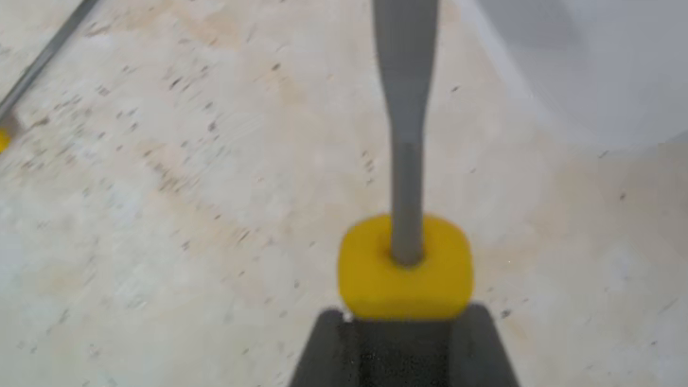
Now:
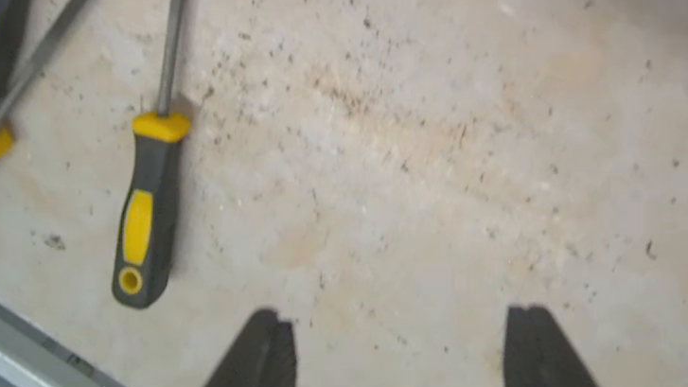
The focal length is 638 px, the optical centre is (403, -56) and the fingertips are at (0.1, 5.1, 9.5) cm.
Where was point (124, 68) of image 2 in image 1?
out of view
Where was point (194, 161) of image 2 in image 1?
out of view
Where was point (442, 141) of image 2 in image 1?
[225, 236]
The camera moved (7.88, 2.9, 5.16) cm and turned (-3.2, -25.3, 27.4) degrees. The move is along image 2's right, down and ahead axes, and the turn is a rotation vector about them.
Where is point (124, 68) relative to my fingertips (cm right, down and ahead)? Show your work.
Match in image 1: out of view, so can't triangulate
Estimated depth ≈ 21.7 cm
Right of the camera ≈ -9.5 cm
Down from the camera ≈ 3.9 cm
From the fingertips = (right, down, depth) - fingertips = (-9.5, 3.9, 21.7) - (0.1, 5.1, 9.5) = (-9.6, -1.2, 12.2) cm
Between the fingers? no
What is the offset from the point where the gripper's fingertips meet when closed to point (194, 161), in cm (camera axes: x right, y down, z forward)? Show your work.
Match in image 1: out of view, so can't triangulate
Estimated depth ≈ 21.6 cm
Right of the camera ≈ -7.1 cm
Down from the camera ≈ 6.9 cm
From the fingertips = (right, down, depth) - fingertips = (-7.1, 6.9, 21.6) - (0.1, 5.1, 9.5) = (-7.2, 1.8, 12.1) cm
Between the fingers? no
